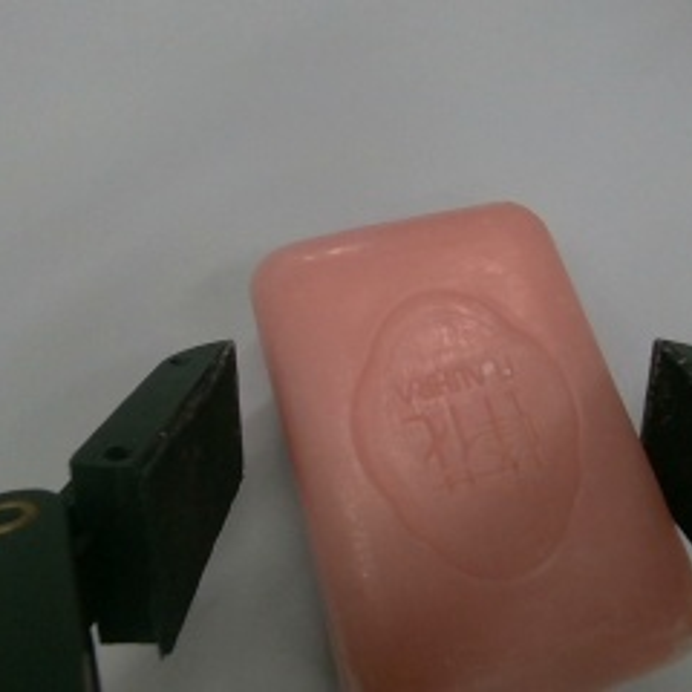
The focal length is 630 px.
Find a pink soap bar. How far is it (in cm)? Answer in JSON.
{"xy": [508, 580], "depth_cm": 8.5}
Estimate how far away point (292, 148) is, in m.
0.142
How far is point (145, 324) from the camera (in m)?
0.125
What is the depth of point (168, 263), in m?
0.130
